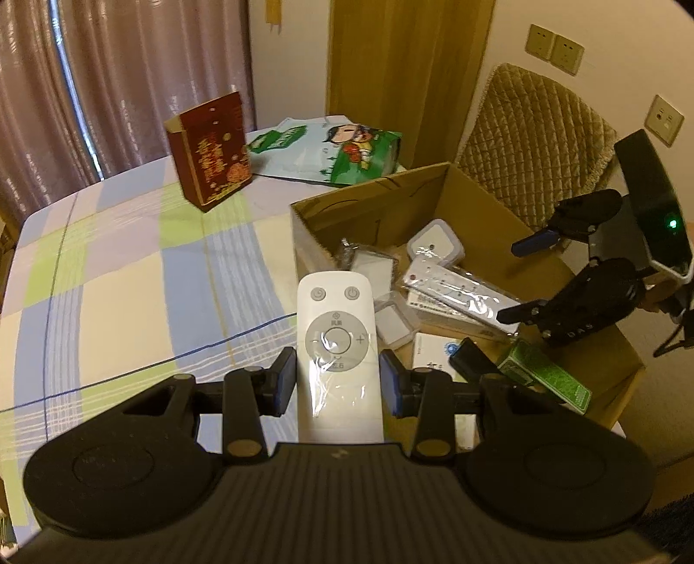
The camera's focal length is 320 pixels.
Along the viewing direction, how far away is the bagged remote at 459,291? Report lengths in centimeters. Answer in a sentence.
The bagged remote at 459,291 is at a depth of 35.2 cm.
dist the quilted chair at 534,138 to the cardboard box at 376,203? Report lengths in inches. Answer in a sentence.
The quilted chair at 534,138 and the cardboard box at 376,203 are 23.9 in apart.
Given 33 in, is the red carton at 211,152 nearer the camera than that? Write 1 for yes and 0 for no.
1
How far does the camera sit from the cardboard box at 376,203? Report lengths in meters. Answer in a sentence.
The z-distance from the camera to the cardboard box at 376,203 is 0.356 m.
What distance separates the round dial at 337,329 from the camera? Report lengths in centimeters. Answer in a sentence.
Measured from the camera, the round dial at 337,329 is 15.3 cm away.
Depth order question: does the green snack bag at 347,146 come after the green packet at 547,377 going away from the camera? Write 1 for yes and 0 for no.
1
